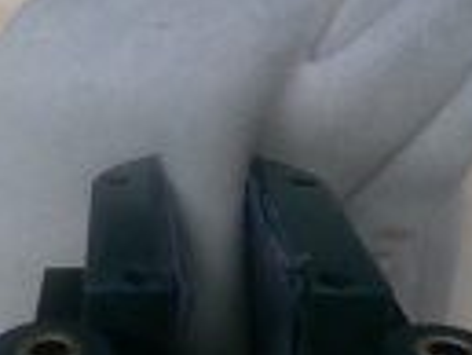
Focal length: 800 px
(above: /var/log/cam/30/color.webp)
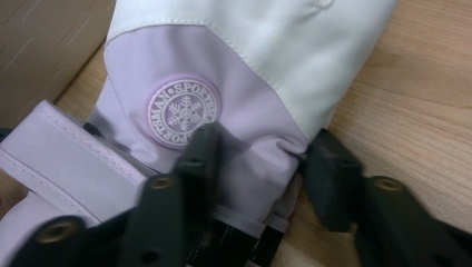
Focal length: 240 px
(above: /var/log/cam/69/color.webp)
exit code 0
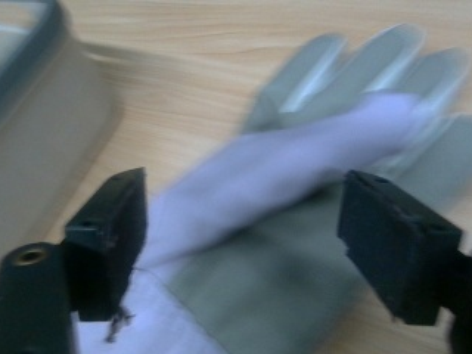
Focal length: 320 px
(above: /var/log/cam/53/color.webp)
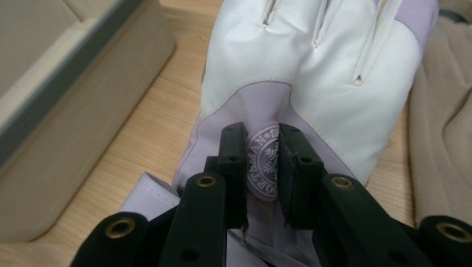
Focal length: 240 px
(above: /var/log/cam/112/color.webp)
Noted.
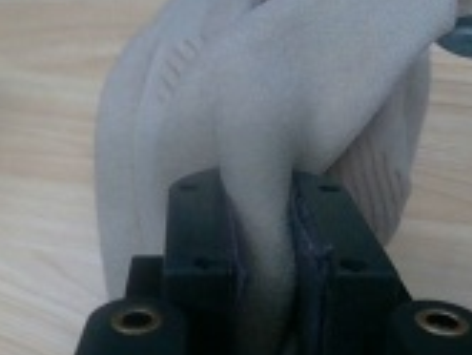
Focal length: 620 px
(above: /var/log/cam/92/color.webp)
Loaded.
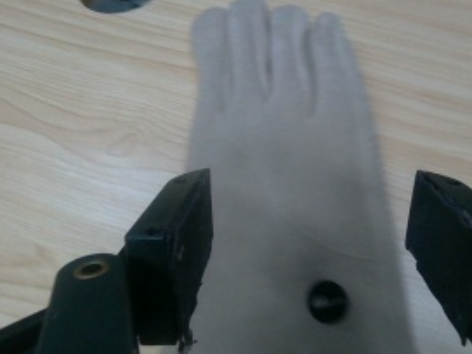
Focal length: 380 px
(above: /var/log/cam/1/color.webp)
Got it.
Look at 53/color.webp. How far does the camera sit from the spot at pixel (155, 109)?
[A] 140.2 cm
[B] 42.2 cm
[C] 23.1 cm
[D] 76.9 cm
[C] 23.1 cm

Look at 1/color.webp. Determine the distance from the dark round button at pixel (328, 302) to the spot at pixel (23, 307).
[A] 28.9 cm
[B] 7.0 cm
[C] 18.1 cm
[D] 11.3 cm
[D] 11.3 cm

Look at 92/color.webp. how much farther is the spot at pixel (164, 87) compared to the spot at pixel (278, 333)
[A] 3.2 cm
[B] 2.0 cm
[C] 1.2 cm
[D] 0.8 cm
[A] 3.2 cm

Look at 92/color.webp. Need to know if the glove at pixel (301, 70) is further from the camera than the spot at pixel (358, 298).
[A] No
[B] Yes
[B] Yes

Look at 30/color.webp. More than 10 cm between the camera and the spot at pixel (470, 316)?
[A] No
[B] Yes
[B] Yes

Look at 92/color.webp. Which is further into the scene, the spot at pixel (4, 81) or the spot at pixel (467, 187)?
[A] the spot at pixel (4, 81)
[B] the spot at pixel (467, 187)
[A] the spot at pixel (4, 81)

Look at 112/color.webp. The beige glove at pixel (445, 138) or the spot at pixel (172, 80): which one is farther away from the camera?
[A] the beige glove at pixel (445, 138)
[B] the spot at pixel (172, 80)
[B] the spot at pixel (172, 80)

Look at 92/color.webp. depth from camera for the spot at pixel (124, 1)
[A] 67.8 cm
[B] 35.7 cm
[B] 35.7 cm

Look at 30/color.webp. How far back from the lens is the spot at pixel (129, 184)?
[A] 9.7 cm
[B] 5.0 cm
[A] 9.7 cm

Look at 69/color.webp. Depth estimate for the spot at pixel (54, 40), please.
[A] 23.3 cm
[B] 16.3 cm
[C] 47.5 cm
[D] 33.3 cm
[B] 16.3 cm

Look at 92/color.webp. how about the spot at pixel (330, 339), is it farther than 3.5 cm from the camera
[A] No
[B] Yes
[B] Yes

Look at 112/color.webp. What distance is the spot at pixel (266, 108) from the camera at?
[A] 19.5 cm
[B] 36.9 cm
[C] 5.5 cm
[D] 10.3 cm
[D] 10.3 cm

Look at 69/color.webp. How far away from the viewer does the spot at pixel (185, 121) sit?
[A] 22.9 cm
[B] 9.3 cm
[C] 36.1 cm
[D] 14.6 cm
[B] 9.3 cm

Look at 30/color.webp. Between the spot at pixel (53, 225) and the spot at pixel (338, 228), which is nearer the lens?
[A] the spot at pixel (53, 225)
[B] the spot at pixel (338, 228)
[B] the spot at pixel (338, 228)

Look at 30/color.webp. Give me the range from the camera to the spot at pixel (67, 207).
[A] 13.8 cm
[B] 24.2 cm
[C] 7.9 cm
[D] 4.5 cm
[A] 13.8 cm

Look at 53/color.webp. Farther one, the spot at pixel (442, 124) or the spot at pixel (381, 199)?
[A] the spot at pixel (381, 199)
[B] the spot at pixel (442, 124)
[B] the spot at pixel (442, 124)

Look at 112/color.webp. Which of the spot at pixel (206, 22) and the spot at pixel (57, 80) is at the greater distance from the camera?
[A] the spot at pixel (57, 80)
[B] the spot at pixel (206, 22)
[B] the spot at pixel (206, 22)

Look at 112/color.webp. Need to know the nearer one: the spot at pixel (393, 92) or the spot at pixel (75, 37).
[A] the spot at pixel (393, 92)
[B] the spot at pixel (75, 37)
[A] the spot at pixel (393, 92)

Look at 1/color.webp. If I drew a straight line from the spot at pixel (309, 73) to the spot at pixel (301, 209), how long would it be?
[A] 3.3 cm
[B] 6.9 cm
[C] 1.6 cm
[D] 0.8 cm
[B] 6.9 cm

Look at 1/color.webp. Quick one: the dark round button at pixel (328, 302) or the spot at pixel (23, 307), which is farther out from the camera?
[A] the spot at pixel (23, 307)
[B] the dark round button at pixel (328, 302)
[A] the spot at pixel (23, 307)

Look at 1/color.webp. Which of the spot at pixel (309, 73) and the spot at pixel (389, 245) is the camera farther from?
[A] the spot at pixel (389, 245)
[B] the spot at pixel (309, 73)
[B] the spot at pixel (309, 73)

